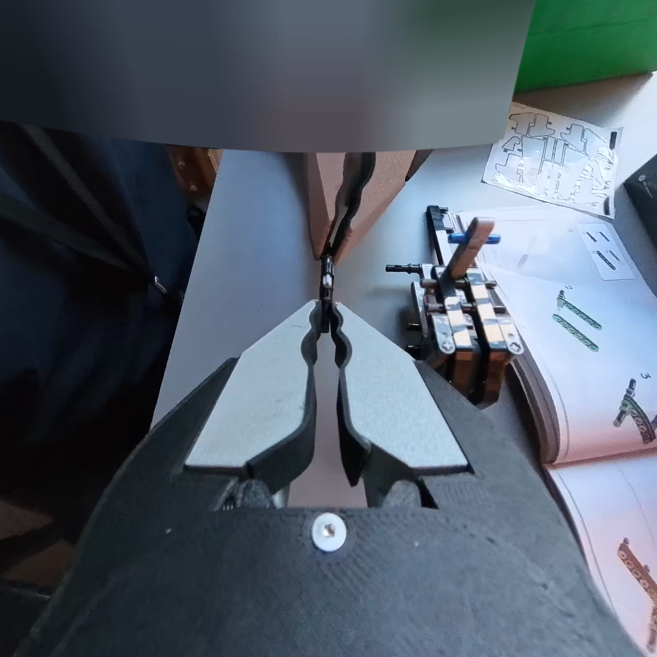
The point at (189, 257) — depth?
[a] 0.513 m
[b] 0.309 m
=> [b] 0.309 m
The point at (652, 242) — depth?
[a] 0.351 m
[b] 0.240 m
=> [b] 0.240 m
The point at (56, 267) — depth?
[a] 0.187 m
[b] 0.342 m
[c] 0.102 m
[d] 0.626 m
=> [a] 0.187 m
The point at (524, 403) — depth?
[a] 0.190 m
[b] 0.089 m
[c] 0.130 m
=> [a] 0.190 m
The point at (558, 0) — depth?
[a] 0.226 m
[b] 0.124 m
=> [a] 0.226 m
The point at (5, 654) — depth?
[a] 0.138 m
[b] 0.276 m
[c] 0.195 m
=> [c] 0.195 m
